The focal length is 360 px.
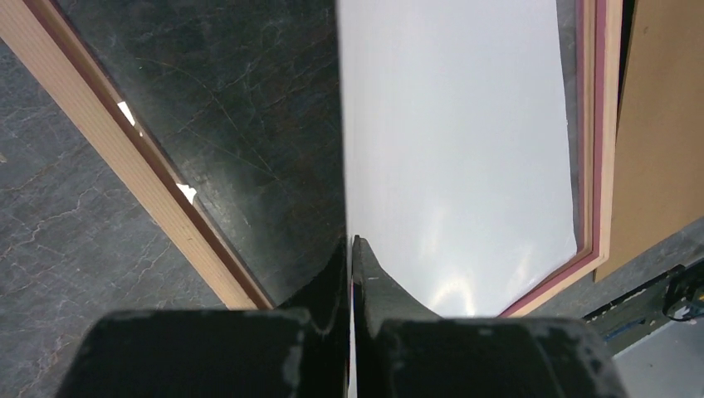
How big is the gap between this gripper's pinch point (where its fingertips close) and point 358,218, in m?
0.110

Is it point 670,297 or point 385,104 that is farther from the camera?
point 670,297

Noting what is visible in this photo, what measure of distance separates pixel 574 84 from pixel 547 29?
0.195 ft

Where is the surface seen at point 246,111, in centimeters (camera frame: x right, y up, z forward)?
(-6.4, 5.1, 20.6)

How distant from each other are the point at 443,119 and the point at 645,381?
0.703 meters

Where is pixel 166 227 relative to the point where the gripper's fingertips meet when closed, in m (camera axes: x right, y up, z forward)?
(-0.103, 0.004, 0.047)

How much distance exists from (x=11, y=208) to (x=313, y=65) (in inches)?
6.88

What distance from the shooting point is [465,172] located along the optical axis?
278 millimetres

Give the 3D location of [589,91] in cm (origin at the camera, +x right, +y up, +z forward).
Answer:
(18.7, 8.9, 28.9)

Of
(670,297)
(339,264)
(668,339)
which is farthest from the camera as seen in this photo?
(668,339)

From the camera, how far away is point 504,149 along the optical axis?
28.4 centimetres

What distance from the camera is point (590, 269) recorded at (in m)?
0.381

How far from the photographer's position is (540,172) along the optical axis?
0.311m

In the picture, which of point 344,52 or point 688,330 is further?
point 688,330

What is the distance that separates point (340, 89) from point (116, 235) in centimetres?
15.7

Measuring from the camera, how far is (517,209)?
0.319 m

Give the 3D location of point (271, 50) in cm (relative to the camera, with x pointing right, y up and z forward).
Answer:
(-4.8, 8.3, 19.8)

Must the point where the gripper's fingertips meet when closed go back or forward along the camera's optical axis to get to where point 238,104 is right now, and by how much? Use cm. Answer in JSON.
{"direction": "forward", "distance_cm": 5.4}

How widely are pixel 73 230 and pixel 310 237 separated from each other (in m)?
0.138

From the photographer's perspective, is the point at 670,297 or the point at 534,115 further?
the point at 670,297

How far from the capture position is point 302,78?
21.0 cm

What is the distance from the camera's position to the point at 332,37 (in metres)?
0.207

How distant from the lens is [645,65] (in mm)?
284

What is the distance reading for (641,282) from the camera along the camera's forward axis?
483mm

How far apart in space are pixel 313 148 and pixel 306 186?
0.085 feet

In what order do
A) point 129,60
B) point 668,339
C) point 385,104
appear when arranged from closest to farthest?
point 129,60 → point 385,104 → point 668,339

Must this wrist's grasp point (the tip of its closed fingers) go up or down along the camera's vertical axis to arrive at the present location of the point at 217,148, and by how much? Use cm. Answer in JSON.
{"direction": "up", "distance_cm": 4.8}
